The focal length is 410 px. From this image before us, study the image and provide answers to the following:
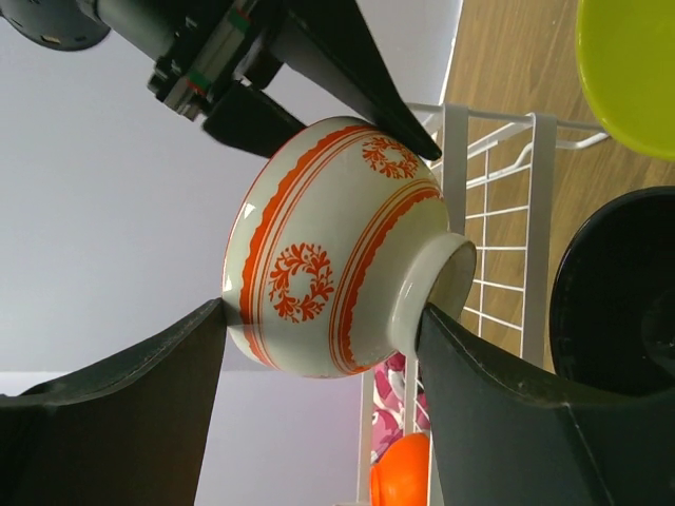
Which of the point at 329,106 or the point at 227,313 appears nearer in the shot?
the point at 227,313

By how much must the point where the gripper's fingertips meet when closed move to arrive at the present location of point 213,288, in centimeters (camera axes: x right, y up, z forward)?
(-22.1, -3.6, 59.1)

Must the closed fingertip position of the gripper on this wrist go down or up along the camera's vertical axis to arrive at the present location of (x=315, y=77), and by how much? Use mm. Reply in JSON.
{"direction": "up", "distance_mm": 91}

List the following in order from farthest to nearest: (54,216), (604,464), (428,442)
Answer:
(54,216)
(428,442)
(604,464)

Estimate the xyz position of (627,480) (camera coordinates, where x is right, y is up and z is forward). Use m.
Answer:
(0.032, -0.025, 0.045)

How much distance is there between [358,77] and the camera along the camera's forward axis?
0.144 metres

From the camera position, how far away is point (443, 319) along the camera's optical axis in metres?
0.120

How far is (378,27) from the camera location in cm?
55.2

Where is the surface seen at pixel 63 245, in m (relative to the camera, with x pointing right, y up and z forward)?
(-0.455, 0.021, 0.674)

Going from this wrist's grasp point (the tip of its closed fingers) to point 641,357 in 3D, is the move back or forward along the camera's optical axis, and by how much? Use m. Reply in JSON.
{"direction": "forward", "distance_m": 0.040}

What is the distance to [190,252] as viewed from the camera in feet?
2.297

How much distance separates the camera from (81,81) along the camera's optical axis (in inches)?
21.86

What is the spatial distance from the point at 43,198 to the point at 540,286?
0.705 meters

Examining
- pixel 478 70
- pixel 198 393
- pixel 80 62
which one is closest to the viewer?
pixel 198 393

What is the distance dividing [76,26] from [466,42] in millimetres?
434

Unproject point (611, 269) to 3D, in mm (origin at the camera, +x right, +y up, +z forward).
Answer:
(126, -5, 191)

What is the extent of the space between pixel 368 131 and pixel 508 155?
28.0 cm

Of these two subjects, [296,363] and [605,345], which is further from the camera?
[605,345]

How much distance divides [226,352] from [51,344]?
0.324 metres

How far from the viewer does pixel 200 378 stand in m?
0.118

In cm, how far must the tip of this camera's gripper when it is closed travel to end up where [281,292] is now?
2.3

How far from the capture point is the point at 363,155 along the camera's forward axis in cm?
13.8

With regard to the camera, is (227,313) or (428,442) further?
(428,442)

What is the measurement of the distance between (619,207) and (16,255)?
0.828 metres

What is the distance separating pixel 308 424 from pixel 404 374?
0.929ft

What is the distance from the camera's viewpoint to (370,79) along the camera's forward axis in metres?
0.145

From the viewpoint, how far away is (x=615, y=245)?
183mm
